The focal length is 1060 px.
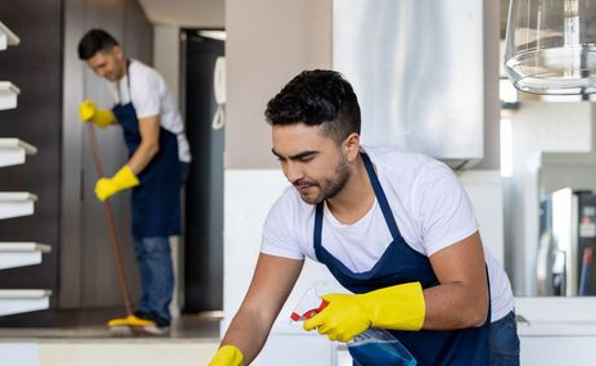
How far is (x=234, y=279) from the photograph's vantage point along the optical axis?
378 cm

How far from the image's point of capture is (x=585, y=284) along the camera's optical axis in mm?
3858

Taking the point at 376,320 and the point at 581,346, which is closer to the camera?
the point at 376,320

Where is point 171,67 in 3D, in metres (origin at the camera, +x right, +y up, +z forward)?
(-0.98, 0.89, 8.27)

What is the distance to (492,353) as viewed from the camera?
8.06ft

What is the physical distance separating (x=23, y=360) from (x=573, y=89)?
2.57 meters

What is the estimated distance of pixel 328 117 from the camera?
86.1 inches

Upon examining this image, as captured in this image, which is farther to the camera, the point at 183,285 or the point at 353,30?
the point at 183,285

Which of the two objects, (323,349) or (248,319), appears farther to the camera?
(323,349)

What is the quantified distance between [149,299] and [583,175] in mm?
1864

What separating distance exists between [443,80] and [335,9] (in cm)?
43

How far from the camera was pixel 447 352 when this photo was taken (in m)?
2.36

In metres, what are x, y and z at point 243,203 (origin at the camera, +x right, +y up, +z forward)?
(-0.20, -0.07, 3.81)

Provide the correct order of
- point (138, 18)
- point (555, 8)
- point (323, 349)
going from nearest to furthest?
point (555, 8), point (323, 349), point (138, 18)

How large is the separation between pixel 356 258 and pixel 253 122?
156 centimetres

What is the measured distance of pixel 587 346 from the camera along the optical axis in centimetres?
344

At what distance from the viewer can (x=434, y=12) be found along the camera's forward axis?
3.56 m

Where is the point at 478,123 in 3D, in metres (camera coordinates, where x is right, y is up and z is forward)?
(0.60, 0.20, 3.53)

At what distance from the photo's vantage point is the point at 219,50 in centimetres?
843

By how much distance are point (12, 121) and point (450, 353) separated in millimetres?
3539

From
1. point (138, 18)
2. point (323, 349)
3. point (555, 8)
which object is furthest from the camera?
point (138, 18)

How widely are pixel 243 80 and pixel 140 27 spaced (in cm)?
421

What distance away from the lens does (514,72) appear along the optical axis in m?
2.13
